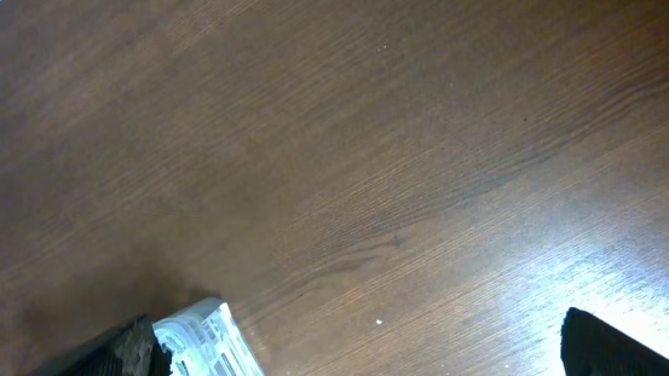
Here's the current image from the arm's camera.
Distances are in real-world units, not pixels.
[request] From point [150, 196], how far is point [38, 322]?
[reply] 193 mm.
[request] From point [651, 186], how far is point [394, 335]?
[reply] 283 mm.
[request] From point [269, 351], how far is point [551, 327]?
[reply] 283 mm.
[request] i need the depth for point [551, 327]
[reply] 375 mm.
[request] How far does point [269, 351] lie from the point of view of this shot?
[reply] 406 mm.
